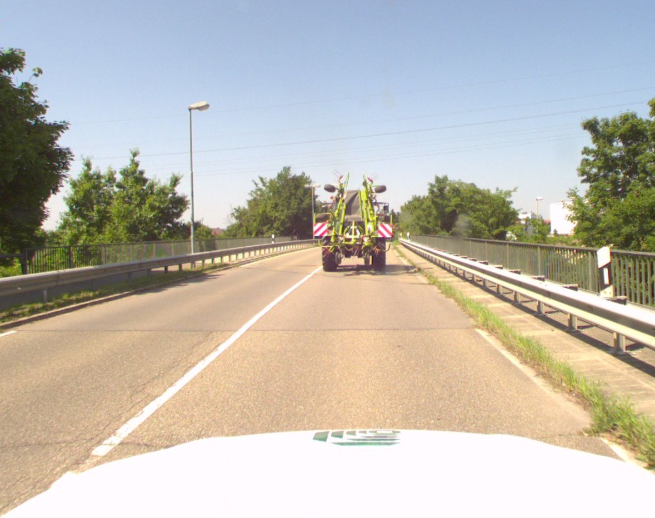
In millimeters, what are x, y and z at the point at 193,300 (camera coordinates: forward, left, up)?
(12161, 2956, -897)

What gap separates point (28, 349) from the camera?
24.8ft

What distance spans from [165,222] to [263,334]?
28244 mm

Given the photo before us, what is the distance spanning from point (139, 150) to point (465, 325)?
30667mm

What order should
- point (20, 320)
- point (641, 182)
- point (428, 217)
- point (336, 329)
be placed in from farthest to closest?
point (428, 217) > point (641, 182) > point (20, 320) > point (336, 329)

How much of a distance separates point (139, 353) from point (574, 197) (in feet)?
108

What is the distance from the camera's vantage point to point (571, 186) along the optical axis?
33899mm

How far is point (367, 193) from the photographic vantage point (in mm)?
17030

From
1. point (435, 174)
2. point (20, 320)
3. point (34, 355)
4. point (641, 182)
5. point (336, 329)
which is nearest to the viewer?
point (34, 355)

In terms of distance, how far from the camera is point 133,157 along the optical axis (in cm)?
3452

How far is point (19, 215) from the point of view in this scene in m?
18.1

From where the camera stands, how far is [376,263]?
18.9 m

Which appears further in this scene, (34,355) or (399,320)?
(399,320)

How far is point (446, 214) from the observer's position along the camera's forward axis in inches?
1674

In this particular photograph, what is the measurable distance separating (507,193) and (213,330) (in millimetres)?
35436

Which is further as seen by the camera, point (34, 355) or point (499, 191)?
point (499, 191)

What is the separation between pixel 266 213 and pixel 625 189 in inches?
1637

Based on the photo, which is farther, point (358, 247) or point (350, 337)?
point (358, 247)

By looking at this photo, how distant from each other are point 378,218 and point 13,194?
10.7m

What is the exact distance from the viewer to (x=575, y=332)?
280 inches

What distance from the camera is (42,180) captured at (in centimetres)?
1577

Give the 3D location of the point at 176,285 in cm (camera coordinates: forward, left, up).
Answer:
(1573, 429, -74)

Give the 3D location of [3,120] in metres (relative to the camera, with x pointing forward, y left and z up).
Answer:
(13.69, 8.10, 3.45)
